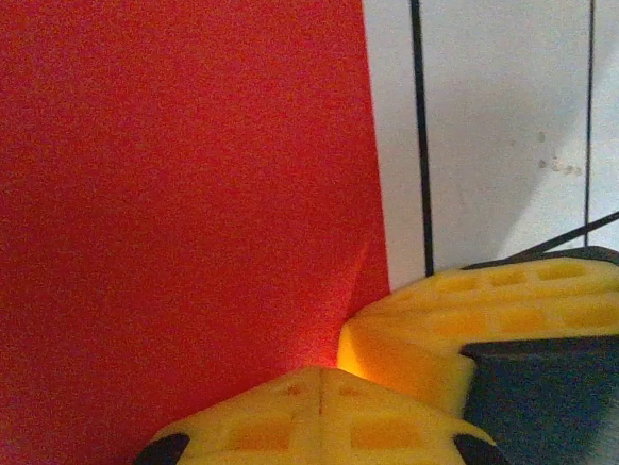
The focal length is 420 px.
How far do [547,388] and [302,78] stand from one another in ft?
0.252

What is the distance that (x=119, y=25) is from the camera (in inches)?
2.81

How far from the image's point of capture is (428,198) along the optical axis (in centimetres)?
12.0

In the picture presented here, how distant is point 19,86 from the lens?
0.212 ft

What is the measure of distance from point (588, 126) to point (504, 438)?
14.7 centimetres

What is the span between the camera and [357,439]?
0.224ft

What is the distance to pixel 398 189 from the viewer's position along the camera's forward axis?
0.113 m

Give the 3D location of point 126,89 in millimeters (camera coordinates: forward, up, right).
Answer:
(73, 25, -32)

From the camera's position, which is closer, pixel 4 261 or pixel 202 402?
pixel 4 261

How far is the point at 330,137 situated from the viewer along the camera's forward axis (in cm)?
9.8

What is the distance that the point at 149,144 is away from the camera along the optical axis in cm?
7.6

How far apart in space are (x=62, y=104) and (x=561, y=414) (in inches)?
3.86

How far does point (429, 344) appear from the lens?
0.082 metres

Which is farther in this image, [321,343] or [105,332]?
[321,343]

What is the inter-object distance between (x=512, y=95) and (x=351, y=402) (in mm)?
115

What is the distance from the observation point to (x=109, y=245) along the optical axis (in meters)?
0.074

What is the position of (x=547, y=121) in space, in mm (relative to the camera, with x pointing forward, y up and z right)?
(152, 40, 86)

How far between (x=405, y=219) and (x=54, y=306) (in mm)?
84

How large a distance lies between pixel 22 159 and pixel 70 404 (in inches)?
1.68

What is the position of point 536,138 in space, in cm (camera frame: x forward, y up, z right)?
(14.9, 3.3, 8.1)
